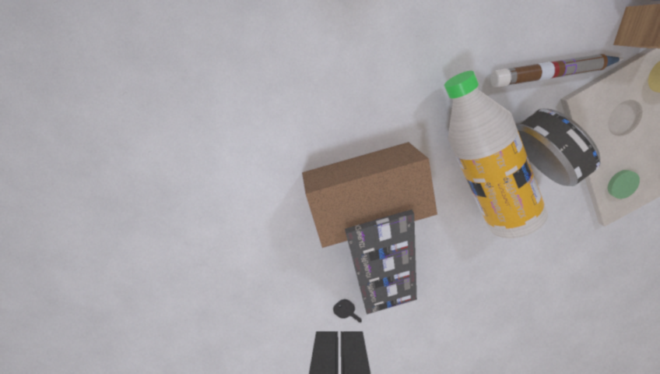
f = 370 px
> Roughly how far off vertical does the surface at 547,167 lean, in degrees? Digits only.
0
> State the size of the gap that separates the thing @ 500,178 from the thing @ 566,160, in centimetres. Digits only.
0.5
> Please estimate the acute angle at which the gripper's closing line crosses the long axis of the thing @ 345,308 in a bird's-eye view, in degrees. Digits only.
46
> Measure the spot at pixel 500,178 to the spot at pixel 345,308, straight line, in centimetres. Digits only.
25.6
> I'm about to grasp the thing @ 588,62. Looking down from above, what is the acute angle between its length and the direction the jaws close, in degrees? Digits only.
7
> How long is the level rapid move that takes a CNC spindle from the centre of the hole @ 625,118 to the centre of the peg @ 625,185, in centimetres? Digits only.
8.5
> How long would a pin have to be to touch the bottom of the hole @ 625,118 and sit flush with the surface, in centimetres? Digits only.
0.7
